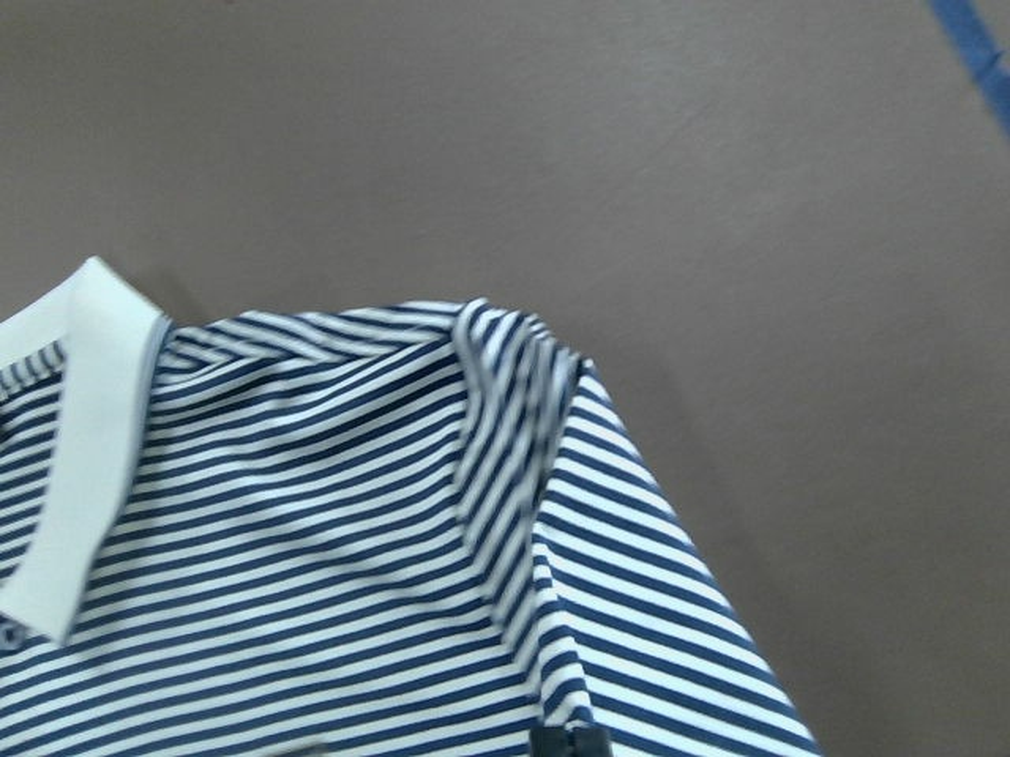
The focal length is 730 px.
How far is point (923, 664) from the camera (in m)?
0.19
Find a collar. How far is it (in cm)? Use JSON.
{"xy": [111, 330], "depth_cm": 25.4}
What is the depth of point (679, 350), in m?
0.22
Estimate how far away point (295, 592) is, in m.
0.23
